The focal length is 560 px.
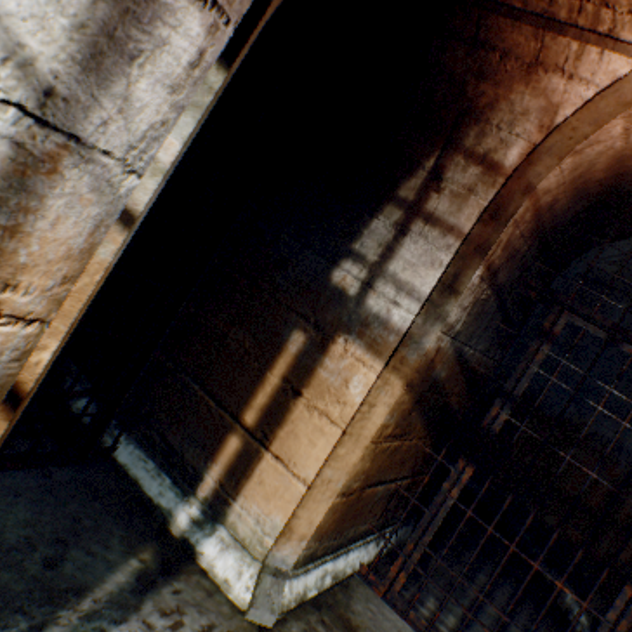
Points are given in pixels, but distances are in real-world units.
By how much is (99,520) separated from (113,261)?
207 cm

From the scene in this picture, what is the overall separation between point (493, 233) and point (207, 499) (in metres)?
2.03

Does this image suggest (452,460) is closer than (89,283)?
No

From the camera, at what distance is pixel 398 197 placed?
2846mm

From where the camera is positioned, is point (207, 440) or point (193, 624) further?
point (207, 440)

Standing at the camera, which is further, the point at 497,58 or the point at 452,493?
the point at 452,493

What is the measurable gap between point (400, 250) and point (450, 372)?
894mm

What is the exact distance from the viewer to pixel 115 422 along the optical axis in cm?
347

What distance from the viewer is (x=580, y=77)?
219 centimetres

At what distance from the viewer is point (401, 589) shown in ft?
12.3

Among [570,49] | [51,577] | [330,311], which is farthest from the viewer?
[330,311]

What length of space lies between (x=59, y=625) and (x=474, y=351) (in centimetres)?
243

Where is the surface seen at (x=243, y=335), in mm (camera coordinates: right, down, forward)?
(-375, 98, 3171)

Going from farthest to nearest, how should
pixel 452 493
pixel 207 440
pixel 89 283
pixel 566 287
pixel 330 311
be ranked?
pixel 566 287 > pixel 452 493 > pixel 207 440 > pixel 330 311 > pixel 89 283

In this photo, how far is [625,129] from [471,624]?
331 cm

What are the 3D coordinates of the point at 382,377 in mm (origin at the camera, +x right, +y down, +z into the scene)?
(346, 294, 2733)

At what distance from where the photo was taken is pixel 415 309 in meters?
2.71

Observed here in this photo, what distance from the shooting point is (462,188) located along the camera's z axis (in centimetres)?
266

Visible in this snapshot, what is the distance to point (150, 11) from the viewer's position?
908 millimetres

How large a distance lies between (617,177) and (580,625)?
12.6ft

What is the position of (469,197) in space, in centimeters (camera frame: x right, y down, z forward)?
(77, -59, 264)

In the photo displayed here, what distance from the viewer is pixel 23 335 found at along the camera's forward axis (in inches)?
43.1

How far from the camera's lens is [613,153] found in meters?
2.54
